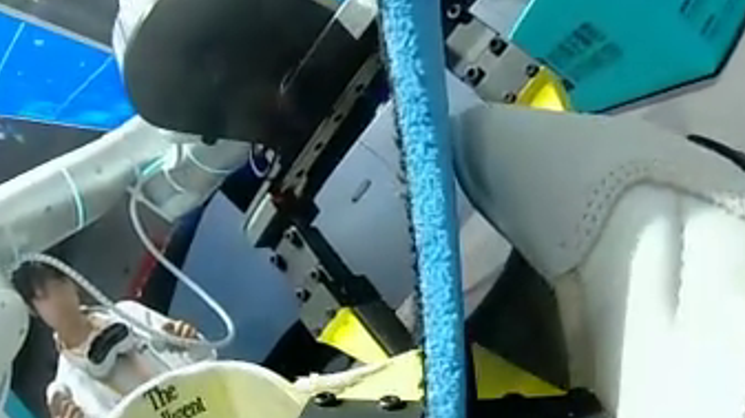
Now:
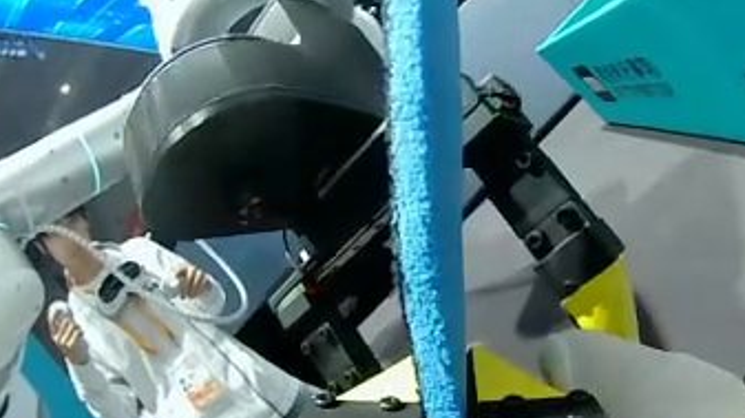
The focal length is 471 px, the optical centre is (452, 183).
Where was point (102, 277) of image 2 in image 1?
[92, 338]
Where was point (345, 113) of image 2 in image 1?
[306, 0]
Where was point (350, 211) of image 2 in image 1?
[312, 107]
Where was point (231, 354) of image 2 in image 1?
hidden
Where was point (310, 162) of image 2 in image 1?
[275, 47]
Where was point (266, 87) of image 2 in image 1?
out of view
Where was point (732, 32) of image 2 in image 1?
out of view
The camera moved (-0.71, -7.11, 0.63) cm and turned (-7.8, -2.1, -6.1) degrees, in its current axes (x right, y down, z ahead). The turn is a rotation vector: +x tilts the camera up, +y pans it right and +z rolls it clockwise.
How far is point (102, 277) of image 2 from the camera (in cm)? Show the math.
Match in image 1: (92, 338)
Lens distortion: too large to triangulate
Depth by eye ≈ 103.8 cm
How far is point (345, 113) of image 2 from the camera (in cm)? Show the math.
Match in image 1: (306, 0)
Lens distortion: too large to triangulate
Depth by eye ≈ 13.9 cm
